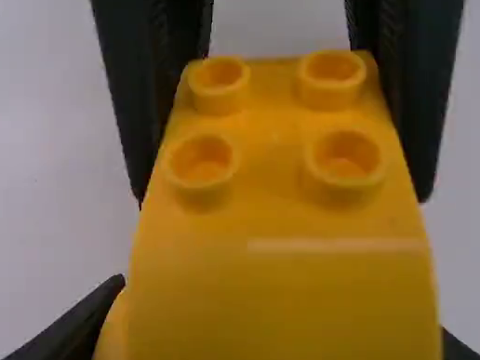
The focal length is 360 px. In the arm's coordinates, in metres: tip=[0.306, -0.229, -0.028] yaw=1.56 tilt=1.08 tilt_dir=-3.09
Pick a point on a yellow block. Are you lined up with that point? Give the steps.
Yellow block: pixel (281, 260)
Spot straight below the gripper: (242, 293)
Error right in the picture ≈ 0.011 m
Error up in the picture ≈ -0.013 m (as if seen from straight overhead; perspective puts the point's pixel above the landing spot)
Picture right, in the arm's axes = (cos(yaw), sin(yaw)) = (cos(1.56), sin(1.56)) = (0.011, 1.000)
Picture up, in the arm's axes = (-sin(yaw), cos(yaw)) = (-1.000, 0.011)
Move = error right · picture right + error up · picture up = 0.011 · (0.011, 1.000) + (-0.013) · (-1.000, 0.011) = (0.013, 0.011) m
New position = tip + move = (0.306, -0.229) + (0.013, 0.011) = (0.319, -0.218) m
Distance to move = √(0.013² + 0.011²) = 0.017 m
Lined up (within 0.02 m)? 0.017 < 0.02, so yes
